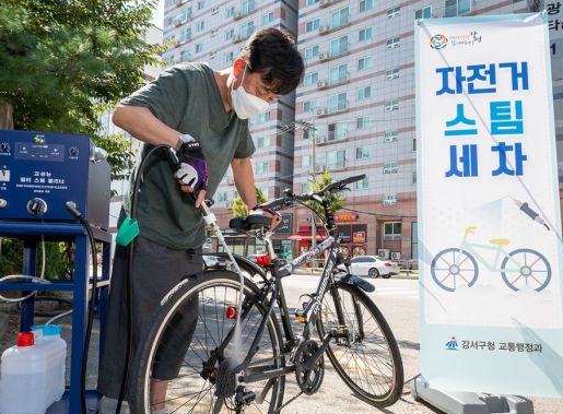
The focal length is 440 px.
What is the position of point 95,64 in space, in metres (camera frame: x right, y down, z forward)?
(-2.26, -1.71, 5.42)

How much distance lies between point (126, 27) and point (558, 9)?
3273 cm

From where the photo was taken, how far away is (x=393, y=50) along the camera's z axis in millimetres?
33844

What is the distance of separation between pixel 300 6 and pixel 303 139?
12.3 metres

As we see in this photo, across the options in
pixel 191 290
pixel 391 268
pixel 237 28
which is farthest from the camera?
pixel 237 28

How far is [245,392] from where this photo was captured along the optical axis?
6.00 ft

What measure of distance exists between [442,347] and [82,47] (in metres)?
5.11

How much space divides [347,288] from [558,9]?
117 ft

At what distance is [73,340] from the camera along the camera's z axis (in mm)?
1866

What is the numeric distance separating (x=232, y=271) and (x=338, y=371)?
4.44 ft

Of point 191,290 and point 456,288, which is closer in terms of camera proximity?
point 191,290

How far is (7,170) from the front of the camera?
1.93m

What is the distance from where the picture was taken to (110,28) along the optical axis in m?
7.14

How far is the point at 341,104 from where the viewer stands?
1431 inches

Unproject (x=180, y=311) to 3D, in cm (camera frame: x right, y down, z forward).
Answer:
(-43, 45, 182)

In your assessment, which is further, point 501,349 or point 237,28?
point 237,28

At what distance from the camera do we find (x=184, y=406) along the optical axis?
2.37 meters

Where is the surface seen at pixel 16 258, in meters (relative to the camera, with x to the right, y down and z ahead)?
(-4.01, 0.79, 6.52)

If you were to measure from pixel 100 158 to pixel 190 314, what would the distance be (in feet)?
3.35

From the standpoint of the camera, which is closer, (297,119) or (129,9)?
(129,9)

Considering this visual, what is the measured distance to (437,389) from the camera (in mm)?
2584

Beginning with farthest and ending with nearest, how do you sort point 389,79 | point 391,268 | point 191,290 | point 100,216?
point 389,79
point 391,268
point 100,216
point 191,290

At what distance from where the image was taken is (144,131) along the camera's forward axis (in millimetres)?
1854
